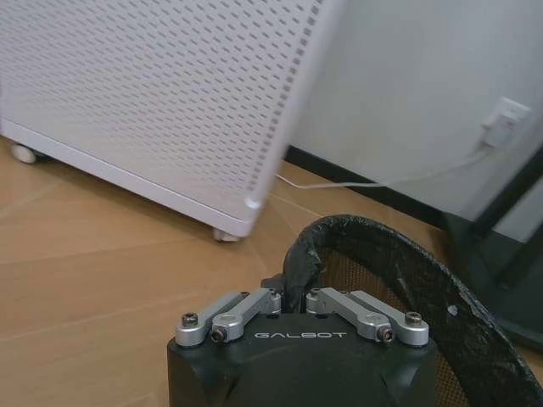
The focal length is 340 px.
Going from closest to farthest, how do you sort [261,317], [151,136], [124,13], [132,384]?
[261,317]
[132,384]
[124,13]
[151,136]

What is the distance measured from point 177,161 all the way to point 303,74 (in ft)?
0.898

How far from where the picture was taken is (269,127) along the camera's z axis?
21.47 inches

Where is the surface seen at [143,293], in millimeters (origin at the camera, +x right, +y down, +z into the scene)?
(-221, 148, 572)

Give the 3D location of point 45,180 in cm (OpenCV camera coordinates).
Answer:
(-48.0, -5.8, 70.1)

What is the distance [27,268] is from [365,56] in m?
0.920

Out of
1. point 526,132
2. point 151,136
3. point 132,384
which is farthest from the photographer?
point 526,132

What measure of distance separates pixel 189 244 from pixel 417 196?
2.515 ft

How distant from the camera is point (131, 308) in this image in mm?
543

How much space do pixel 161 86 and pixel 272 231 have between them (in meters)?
0.420

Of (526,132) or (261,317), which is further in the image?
(526,132)

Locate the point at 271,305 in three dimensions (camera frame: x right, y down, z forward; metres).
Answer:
(0.000, 0.054, 0.185)

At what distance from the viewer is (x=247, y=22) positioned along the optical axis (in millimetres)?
471

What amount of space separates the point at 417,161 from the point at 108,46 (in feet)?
2.882

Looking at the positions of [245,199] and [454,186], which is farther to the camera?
[454,186]

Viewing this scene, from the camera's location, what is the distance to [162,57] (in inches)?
20.54

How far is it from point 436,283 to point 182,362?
0.735 feet

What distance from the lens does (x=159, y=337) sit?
0.522 m

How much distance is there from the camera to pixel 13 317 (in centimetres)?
47.2

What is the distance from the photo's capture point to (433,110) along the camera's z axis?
0.950 meters

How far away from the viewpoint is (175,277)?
0.620 m

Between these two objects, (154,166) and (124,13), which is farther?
(154,166)

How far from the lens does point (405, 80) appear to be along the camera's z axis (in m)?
0.929
